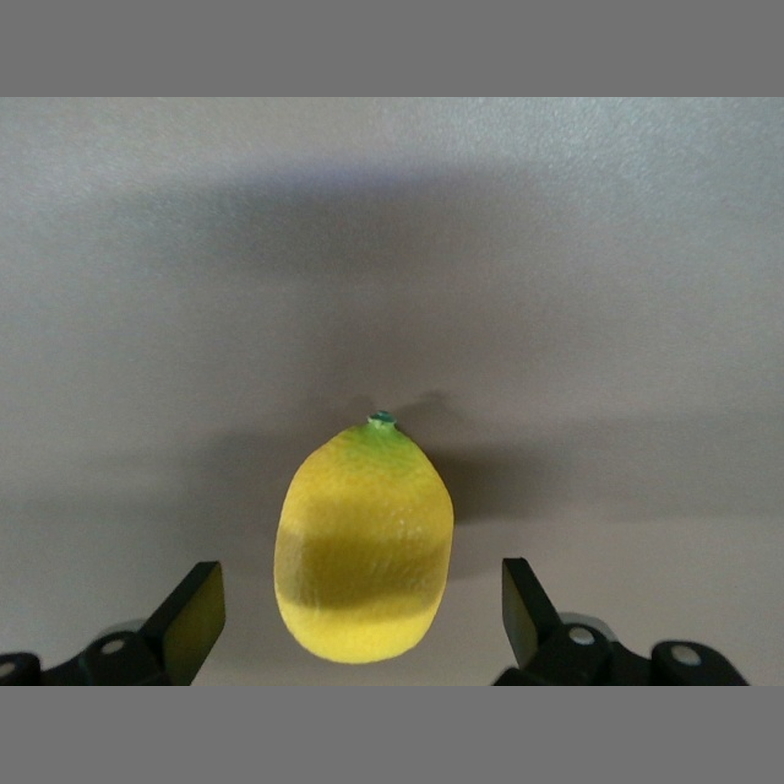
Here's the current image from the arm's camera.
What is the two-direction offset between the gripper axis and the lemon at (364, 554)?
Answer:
0.2 cm right and 1.5 cm up
